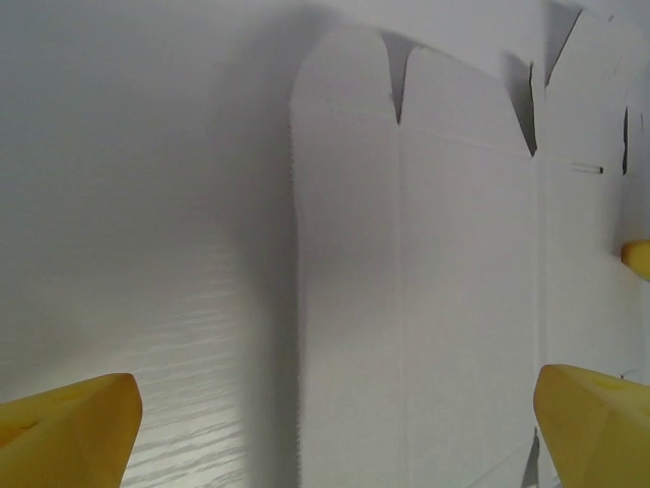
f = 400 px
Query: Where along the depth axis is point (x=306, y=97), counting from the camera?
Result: 14.2 cm
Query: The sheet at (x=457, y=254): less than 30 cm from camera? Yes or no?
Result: yes
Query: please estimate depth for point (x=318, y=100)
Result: 14.5 cm
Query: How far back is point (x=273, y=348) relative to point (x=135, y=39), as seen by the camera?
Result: 2.7 cm
